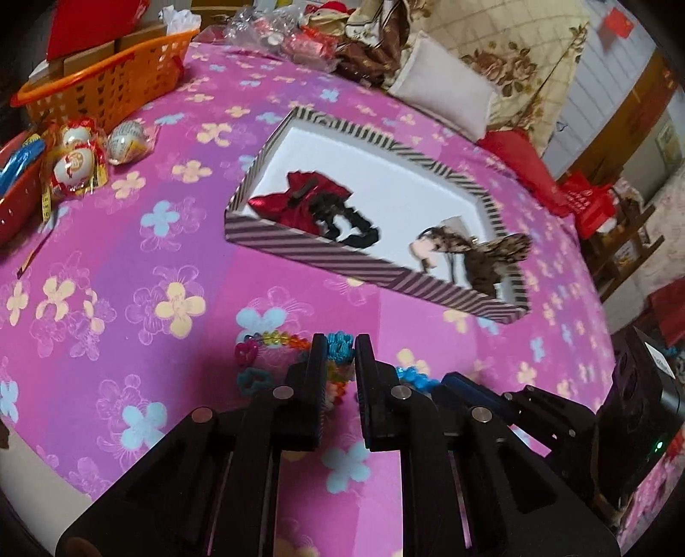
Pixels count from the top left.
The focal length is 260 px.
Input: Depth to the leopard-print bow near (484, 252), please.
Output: Around 29.4 centimetres.
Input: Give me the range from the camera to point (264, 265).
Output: Around 20.6 centimetres.
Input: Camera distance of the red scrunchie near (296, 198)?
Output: Around 21.9 centimetres.
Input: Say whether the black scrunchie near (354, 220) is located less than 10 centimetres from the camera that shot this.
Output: No.
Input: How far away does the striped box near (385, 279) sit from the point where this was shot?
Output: Around 22.2 centimetres.
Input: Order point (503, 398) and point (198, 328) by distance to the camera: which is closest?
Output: Point (503, 398).
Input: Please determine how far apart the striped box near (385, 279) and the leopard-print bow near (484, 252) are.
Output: Around 16.4 centimetres.
